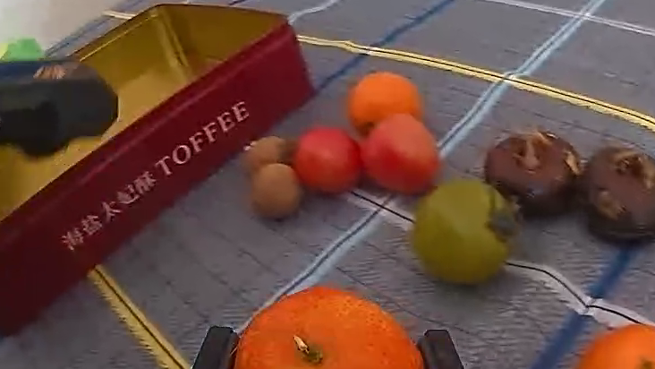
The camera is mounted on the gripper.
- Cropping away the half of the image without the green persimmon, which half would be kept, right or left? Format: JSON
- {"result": "right"}
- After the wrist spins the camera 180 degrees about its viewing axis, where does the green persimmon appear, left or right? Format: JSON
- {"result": "left"}
